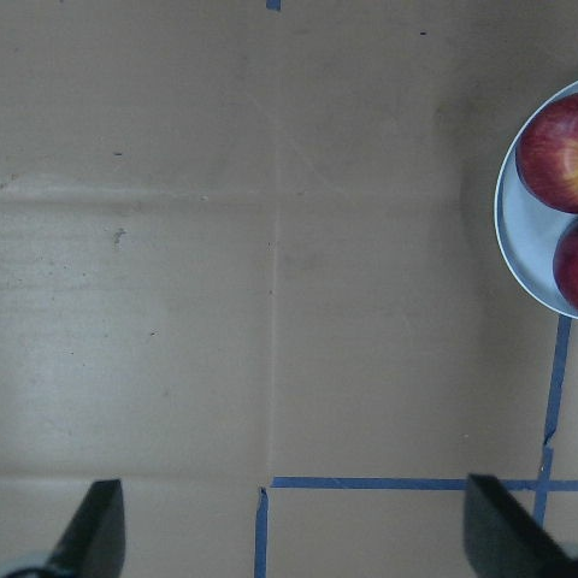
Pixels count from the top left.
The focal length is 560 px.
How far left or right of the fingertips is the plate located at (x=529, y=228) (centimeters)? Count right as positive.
+19.8
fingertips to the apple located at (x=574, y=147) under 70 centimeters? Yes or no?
yes
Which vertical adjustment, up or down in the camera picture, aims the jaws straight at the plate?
up
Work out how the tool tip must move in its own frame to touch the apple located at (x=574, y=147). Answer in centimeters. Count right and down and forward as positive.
[+19.2, -12.9, +20.1]
